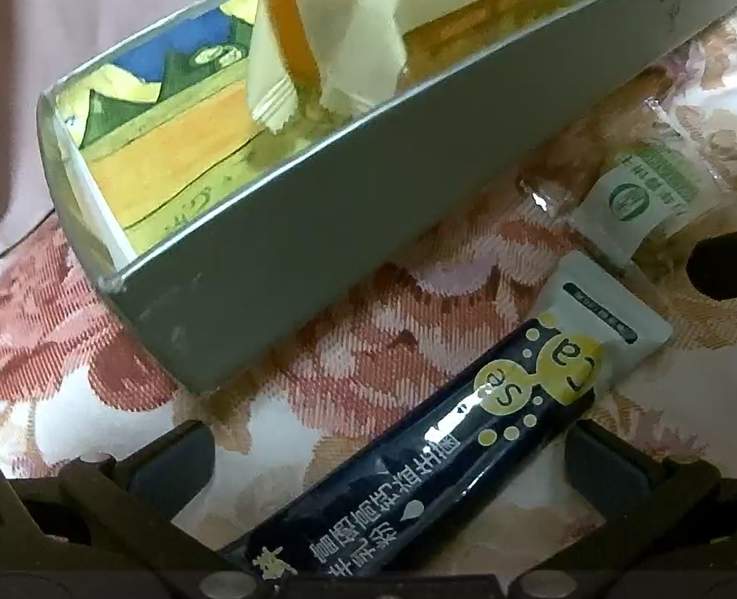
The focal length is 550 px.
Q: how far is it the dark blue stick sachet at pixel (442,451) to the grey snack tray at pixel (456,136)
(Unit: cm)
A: 7.9
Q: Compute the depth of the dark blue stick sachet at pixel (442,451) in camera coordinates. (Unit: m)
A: 0.139
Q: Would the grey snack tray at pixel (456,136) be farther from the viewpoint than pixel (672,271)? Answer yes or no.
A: no
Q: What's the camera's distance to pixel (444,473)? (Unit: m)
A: 0.136
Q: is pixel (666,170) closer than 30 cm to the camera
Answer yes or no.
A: yes
